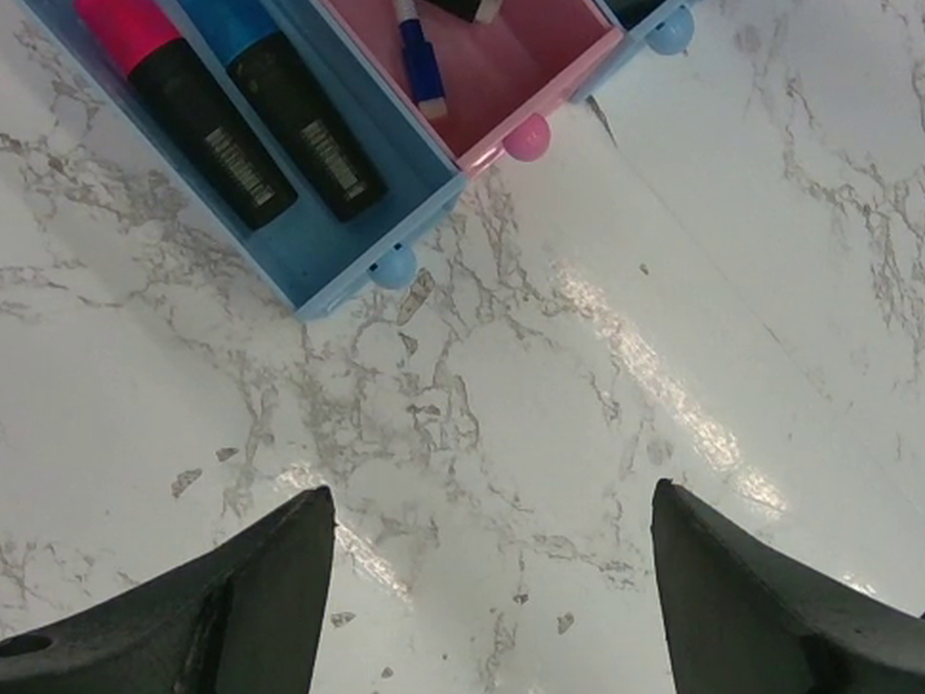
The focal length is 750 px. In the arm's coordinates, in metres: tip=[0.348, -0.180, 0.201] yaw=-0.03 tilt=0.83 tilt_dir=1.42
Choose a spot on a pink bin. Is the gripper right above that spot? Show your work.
Pink bin: pixel (512, 71)
Where the gripper would land: (439, 425)
Error right in the picture: about 0.031 m
Error up in the picture: about 0.154 m
Picture right, in the arm's axes = (cos(yaw), sin(yaw)) = (cos(-0.03), sin(-0.03)) = (1.000, -0.030)
Picture up, in the arm's axes = (-sin(yaw), cos(yaw)) = (0.030, 1.000)
Move = error right * picture right + error up * picture up = 0.031 * (1.000, -0.030) + 0.154 * (0.030, 1.000) = (0.036, 0.153) m
New position = tip + move = (0.348, -0.180) + (0.036, 0.153) = (0.384, -0.027) m
Length of the move = sqrt(0.036^2 + 0.153^2) = 0.157 m
Lined up (within 0.02 m)? 0.157 >= 0.02, so no
